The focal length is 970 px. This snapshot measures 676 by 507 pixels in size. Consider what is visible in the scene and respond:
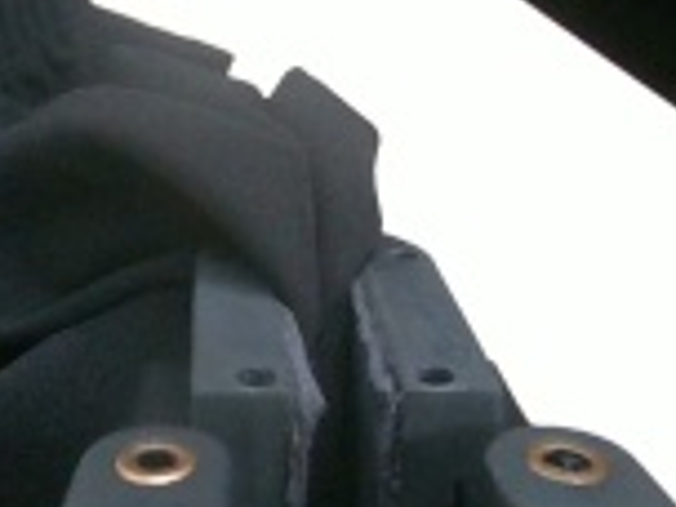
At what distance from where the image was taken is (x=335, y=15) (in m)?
0.43

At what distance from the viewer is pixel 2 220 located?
0.446 ft

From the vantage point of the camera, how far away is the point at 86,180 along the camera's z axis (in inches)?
4.83

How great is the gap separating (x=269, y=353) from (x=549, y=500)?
0.03 metres

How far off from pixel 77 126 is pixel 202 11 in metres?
0.28

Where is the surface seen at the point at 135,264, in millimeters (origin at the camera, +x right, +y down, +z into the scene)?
(-28, 2, 130)

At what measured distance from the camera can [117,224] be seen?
0.13m

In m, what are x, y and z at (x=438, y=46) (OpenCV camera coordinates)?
(0.044, -0.094, 0.450)

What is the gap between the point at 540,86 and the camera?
46.6 cm

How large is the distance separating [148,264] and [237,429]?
0.05m

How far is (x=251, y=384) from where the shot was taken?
8.2cm

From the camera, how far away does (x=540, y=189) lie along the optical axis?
0.40 m

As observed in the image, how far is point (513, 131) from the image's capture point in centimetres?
42.5

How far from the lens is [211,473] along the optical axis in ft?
0.23

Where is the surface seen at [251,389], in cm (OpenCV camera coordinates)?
(-0.7, 1.1, 7.9)

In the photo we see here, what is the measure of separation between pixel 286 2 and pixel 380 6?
54mm
